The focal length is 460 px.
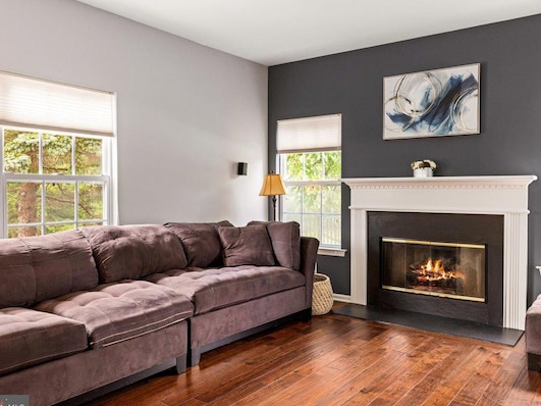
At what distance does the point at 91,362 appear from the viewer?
2515mm

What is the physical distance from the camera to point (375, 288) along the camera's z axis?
4.74 metres

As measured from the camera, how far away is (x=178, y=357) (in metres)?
3.04

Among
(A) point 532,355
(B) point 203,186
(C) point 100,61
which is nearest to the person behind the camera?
(A) point 532,355

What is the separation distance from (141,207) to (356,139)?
7.63ft

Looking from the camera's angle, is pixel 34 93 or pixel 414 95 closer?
pixel 34 93

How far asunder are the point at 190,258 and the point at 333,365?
1.55m

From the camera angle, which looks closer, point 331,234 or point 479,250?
point 479,250

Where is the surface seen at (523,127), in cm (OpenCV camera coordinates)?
(219, -66, 397)

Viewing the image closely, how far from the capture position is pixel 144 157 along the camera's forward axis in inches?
168

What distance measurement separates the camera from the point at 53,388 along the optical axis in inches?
92.2

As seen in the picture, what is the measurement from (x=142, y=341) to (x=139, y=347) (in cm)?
4

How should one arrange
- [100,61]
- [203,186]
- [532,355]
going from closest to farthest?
1. [532,355]
2. [100,61]
3. [203,186]

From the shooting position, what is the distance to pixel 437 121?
4.39 m

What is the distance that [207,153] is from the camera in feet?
16.1

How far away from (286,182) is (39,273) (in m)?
3.14

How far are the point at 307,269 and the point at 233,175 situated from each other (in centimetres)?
152

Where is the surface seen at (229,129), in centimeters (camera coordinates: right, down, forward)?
(-45, -82, 516)

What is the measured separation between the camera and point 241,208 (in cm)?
534

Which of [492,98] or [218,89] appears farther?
[218,89]

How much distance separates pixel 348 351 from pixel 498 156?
221 centimetres

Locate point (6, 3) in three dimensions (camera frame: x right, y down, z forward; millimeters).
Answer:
(-1858, -1404, 3325)

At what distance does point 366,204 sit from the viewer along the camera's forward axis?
187 inches
